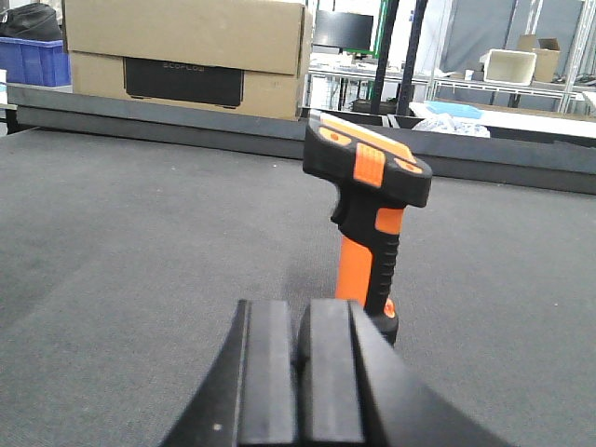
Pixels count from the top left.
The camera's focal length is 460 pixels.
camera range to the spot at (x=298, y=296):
452 millimetres
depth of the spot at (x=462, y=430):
71 millimetres
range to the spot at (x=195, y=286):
453 millimetres
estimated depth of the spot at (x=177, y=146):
971 millimetres
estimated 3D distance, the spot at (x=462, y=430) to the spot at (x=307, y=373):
30 millimetres
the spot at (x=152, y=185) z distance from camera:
724 millimetres
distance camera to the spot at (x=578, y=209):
803 millimetres
